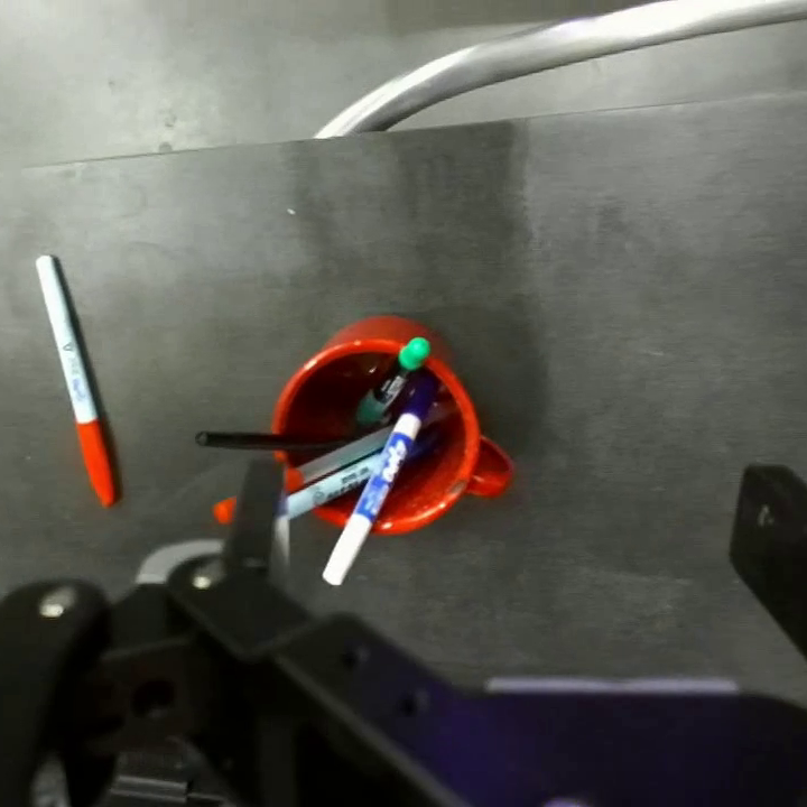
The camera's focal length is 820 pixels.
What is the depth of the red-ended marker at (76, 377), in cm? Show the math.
Real size: about 14.3 cm
Endpoints: (45, 256), (109, 506)
Size in the image = sqrt((109 - 45)^2 + (506 - 256)^2) = 258 px
Depth = focal length * real size / size in the image = 820 * 14.3 / 258 = 45.4 cm
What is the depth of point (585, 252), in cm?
40.6
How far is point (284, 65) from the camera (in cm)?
121.4
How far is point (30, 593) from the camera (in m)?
0.104
